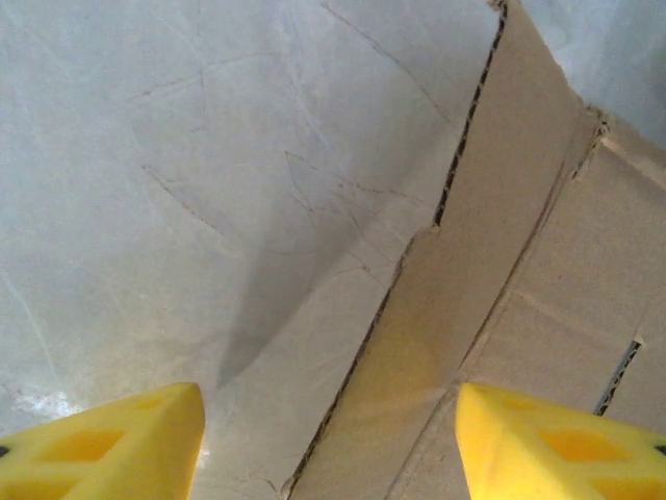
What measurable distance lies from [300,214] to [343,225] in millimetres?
11

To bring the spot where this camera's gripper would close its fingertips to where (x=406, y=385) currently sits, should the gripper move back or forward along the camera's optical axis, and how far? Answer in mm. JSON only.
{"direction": "forward", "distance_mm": 18}

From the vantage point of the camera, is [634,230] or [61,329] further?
[634,230]

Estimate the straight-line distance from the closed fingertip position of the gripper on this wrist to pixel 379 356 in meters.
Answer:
0.020

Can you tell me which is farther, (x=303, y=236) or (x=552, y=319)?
(x=552, y=319)

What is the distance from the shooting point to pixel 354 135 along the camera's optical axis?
9.2cm

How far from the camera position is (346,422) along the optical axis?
0.109m

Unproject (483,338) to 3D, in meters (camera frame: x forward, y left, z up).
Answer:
(0.114, -0.044, -0.024)

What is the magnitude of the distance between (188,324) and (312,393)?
36 millimetres

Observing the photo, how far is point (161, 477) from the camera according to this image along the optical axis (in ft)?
0.238

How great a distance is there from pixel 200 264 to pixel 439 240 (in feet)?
0.191

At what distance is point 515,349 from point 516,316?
11 millimetres

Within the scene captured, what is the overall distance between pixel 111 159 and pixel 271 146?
0.104 feet

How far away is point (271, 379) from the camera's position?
0.100 metres

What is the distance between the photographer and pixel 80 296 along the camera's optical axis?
0.085m

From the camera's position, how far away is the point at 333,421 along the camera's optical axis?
10.8cm

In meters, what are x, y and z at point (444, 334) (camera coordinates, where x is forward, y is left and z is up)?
(0.111, -0.032, -0.023)

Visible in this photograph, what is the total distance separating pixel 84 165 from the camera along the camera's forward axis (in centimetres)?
7.9

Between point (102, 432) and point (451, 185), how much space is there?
0.295 ft

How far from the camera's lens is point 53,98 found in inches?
2.98

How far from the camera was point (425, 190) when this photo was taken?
0.100 metres

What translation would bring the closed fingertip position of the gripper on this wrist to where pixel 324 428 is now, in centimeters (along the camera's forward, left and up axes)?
(1.4, 0.2, -1.1)

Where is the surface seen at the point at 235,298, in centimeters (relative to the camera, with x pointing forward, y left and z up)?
(9.3, 2.1, -1.1)

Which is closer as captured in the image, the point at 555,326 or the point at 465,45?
the point at 465,45

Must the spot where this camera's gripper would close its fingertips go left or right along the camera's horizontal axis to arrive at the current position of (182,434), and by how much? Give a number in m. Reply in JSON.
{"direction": "left", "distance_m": 0.030}
